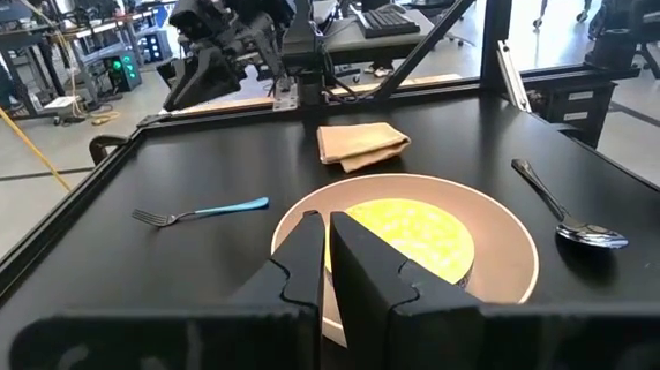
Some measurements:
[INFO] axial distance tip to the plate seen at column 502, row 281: 14.1 cm
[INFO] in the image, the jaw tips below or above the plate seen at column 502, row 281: above
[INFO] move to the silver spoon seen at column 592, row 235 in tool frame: right 26.0 cm; down 11.8 cm; forward 19.7 cm
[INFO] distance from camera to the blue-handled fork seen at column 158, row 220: 49.1 cm
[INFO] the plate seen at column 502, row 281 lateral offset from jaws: right 15.0 cm
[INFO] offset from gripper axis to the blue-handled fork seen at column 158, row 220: left 18.9 cm; down 18.0 cm
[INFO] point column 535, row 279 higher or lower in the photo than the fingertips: lower
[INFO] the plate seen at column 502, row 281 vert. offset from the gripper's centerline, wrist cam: down 12.5 cm
